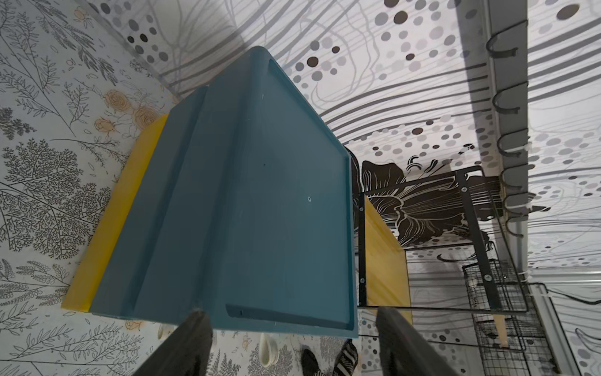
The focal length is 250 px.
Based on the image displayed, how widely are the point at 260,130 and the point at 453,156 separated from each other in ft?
1.391

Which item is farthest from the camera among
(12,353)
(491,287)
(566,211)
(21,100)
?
(566,211)

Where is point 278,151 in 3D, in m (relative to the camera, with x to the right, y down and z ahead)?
(-0.020, -0.030, 0.209)

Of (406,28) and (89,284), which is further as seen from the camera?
(406,28)

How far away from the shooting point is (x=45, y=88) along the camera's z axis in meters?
0.248

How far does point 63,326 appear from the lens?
0.232m

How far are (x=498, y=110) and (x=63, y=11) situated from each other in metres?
0.557

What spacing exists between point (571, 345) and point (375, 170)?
0.689m

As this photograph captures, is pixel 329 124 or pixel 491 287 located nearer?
pixel 491 287

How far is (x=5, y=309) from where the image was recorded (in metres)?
0.203

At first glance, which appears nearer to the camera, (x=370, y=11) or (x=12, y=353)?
(x=12, y=353)

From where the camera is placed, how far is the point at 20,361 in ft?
0.675

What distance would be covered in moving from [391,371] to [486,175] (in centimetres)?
53.1

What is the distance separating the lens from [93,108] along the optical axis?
283 millimetres

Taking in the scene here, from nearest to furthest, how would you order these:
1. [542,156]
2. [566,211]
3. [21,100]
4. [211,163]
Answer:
[211,163] < [21,100] < [542,156] < [566,211]

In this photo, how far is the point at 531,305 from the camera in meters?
0.691

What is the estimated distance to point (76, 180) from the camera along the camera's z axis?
259 mm

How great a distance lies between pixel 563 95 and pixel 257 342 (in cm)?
58.9

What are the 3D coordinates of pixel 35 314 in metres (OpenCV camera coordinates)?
(-0.245, 0.109, 0.217)

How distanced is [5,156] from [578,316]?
116.2 cm

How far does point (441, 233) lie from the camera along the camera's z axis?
672 millimetres

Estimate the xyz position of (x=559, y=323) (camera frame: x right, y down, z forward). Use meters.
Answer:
(0.648, 0.318, 0.658)

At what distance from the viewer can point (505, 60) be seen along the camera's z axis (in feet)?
0.951
